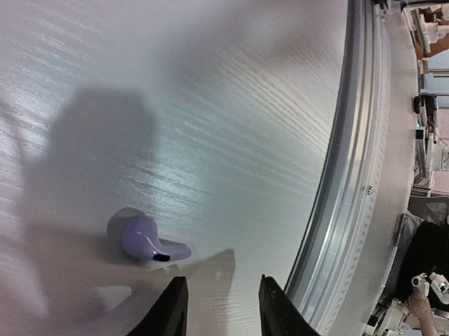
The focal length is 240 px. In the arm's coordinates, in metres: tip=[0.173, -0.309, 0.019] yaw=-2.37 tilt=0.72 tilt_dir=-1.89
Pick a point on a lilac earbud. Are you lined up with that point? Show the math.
Lilac earbud: pixel (141, 241)
Spot straight below the gripper: (198, 270)
Error right in the image: about -0.029 m
Error up in the image: about 0.026 m
Image right, in the arm's axes = (cos(yaw), sin(yaw)) = (cos(-2.37), sin(-2.37)) = (-0.717, -0.697)
Image up, in the arm's axes = (-sin(yaw), cos(yaw)) = (0.697, -0.717)
Move = error right * image right + error up * image up = -0.029 * (-0.717, -0.697) + 0.026 * (0.697, -0.717) = (0.039, 0.002) m
Target = tip + move = (0.173, -0.309) + (0.039, 0.002) = (0.212, -0.307) m
Length of the move = sqrt(0.039^2 + 0.002^2) = 0.039 m
Lined up (within 0.02 m)? 0.039 >= 0.02, so no
